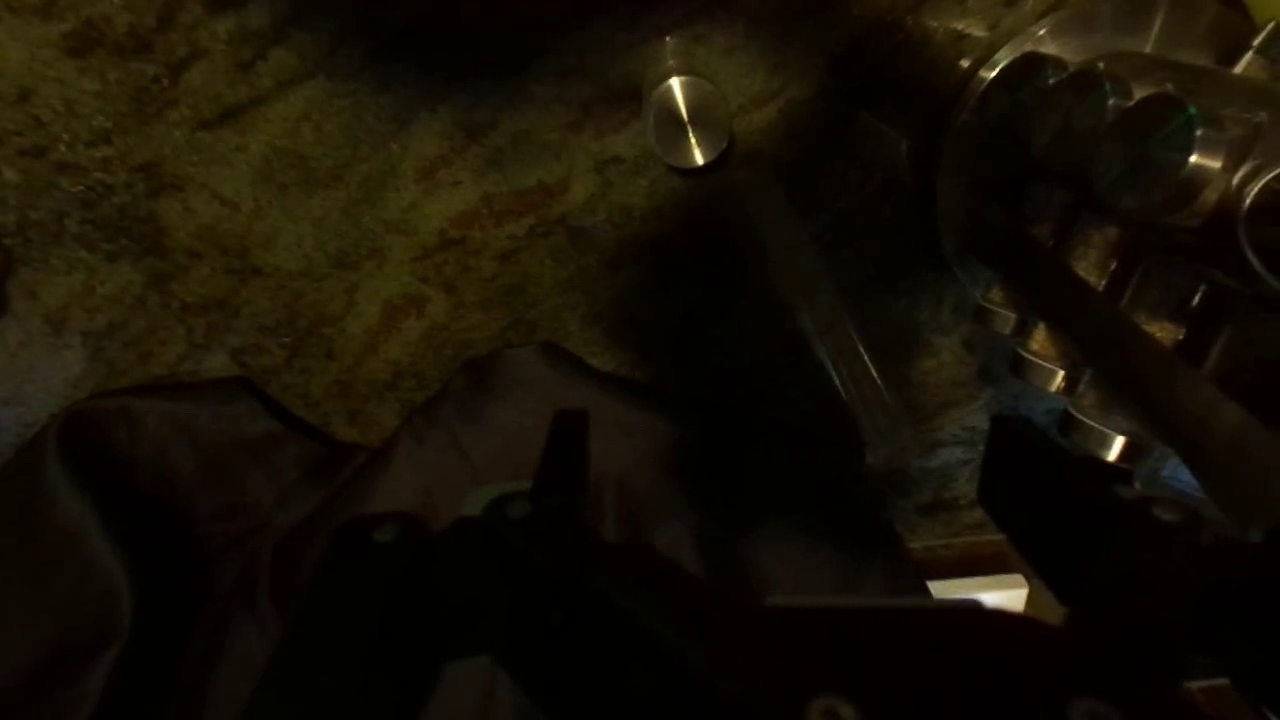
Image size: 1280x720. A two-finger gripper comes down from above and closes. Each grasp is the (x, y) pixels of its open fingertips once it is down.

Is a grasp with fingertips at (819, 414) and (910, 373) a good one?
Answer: Yes

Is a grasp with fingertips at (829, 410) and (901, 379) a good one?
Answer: Yes

